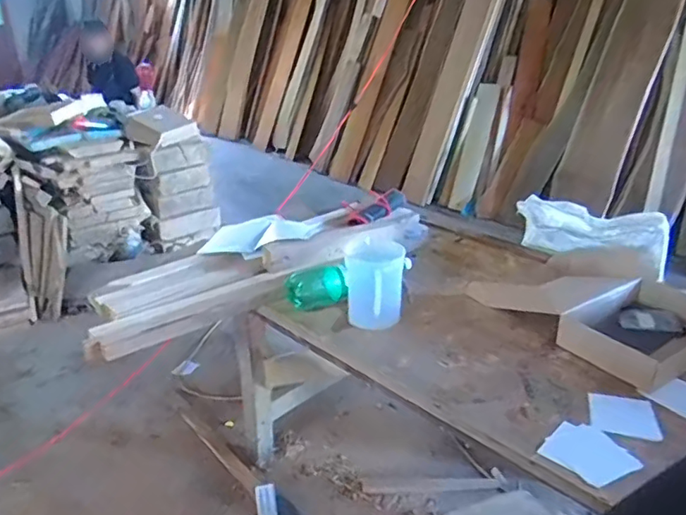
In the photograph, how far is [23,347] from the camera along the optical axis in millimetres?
2498

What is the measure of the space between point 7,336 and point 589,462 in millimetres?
2529

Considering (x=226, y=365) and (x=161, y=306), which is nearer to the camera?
(x=161, y=306)

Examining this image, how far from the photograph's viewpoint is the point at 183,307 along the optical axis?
1.312m

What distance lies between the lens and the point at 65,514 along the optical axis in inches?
61.53

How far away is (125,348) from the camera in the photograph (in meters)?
1.152

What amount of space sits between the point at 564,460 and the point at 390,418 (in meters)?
1.012

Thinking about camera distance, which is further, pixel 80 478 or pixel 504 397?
pixel 80 478

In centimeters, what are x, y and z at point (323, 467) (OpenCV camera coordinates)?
(-6.0, 63.4, 170.3)

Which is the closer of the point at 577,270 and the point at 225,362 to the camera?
the point at 577,270

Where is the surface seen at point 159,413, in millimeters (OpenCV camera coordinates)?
(-639, 545, 1967)

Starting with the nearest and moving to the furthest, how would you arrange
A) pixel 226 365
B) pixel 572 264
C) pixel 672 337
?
pixel 672 337 → pixel 572 264 → pixel 226 365

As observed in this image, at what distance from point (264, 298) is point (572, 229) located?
827mm

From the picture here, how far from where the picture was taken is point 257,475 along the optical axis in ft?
5.503

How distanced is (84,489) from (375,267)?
1.128 metres

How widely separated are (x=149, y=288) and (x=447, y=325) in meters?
0.708

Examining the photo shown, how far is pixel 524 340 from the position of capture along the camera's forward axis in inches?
46.92

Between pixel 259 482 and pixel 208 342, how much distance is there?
2.435 feet

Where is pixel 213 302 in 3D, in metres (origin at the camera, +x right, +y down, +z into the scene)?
(-0.311, 0.108, 1.353)

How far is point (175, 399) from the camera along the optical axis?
2.050m

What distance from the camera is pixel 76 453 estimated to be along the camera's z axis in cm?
176.1

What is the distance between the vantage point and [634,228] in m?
1.380

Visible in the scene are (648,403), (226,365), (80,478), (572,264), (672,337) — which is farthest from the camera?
(226,365)
